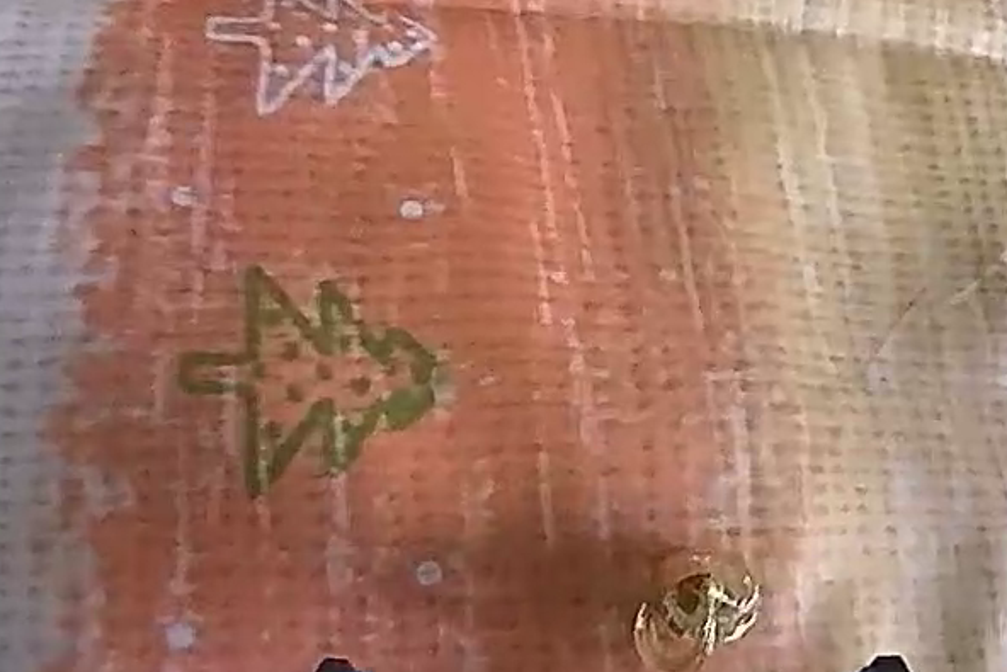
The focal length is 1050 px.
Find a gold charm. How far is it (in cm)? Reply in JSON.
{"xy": [701, 608], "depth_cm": 16.4}
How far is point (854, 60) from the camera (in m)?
0.22
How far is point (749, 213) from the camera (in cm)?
19.5
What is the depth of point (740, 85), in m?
0.20
